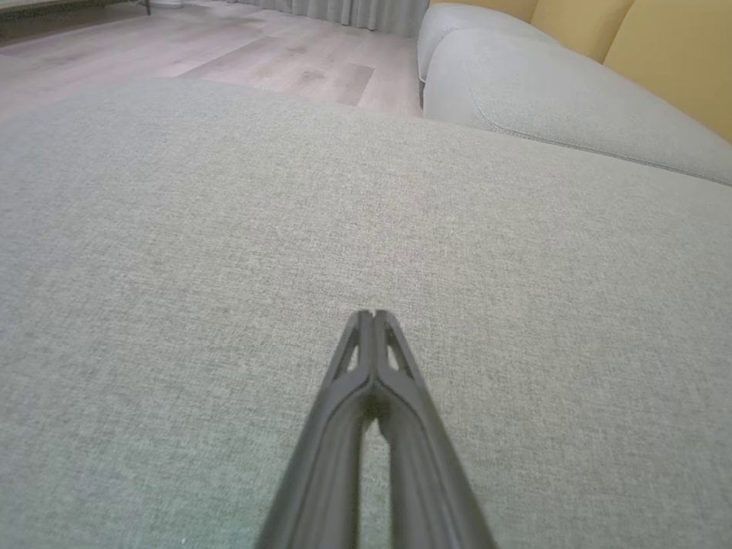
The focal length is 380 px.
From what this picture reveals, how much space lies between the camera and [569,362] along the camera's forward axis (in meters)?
0.166

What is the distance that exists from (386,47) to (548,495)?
304.9cm

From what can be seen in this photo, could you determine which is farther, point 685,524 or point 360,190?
point 360,190

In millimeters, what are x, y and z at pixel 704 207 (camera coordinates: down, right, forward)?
(-57, 288, 313)

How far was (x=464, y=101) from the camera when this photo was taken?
73.1 cm

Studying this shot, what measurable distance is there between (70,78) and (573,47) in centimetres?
198.3

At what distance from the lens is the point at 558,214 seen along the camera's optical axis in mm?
256

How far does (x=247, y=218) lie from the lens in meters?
0.209

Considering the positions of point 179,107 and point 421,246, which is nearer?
point 421,246

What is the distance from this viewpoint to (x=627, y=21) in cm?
128.9

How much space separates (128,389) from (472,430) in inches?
5.00

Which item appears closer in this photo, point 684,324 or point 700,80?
point 684,324

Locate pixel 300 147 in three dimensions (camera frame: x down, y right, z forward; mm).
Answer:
(-94, -48, 285)

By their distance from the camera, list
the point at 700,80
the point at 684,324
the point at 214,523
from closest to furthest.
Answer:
the point at 214,523
the point at 684,324
the point at 700,80

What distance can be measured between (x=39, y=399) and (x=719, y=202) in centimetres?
49.4

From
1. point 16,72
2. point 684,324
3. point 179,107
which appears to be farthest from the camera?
point 16,72

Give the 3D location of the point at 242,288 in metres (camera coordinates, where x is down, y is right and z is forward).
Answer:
(0.006, -0.056, 0.173)

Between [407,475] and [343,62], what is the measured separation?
8.022 feet

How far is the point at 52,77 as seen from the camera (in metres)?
1.348

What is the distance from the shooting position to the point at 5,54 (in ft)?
4.814

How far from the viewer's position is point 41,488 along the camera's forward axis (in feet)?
0.364

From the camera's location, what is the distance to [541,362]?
0.538ft

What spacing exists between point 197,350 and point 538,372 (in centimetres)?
14.1
